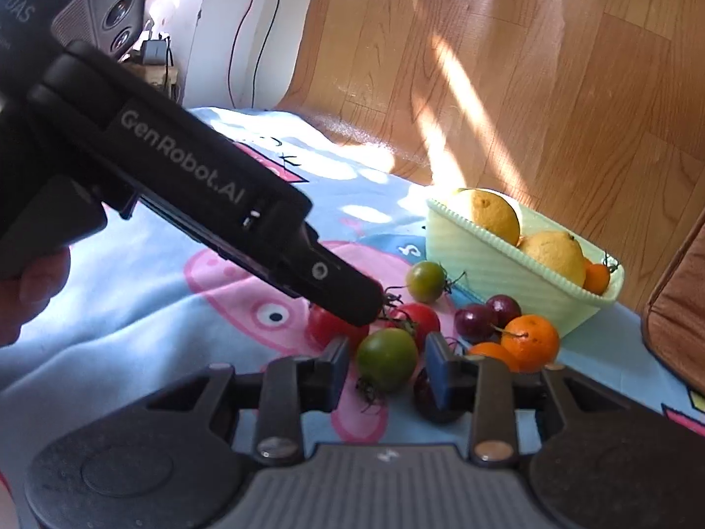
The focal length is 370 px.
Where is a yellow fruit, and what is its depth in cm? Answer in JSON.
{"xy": [556, 249], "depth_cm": 26.9}
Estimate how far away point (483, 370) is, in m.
0.09
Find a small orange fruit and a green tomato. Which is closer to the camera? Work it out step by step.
Small orange fruit: at (531, 338), depth ~ 19.7 cm
Green tomato: at (386, 358), depth ~ 15.9 cm
Comparison: 15.9 < 19.7
Closer: green tomato
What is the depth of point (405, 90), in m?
0.52
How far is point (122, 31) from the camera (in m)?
0.11
